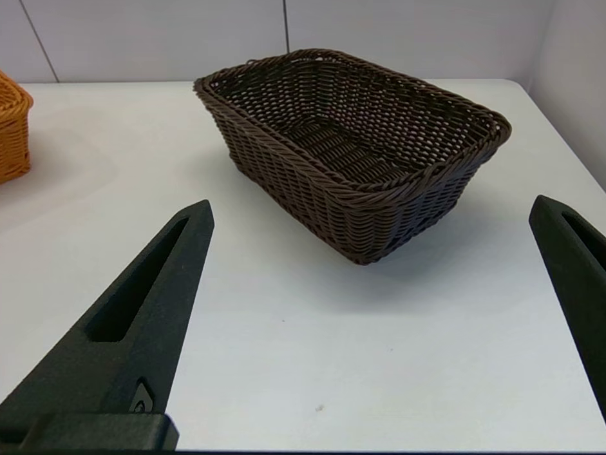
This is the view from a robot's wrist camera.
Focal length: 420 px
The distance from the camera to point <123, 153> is 22 inches.
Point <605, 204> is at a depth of 16 inches.
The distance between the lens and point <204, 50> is 28 inches.
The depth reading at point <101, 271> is 16 inches.
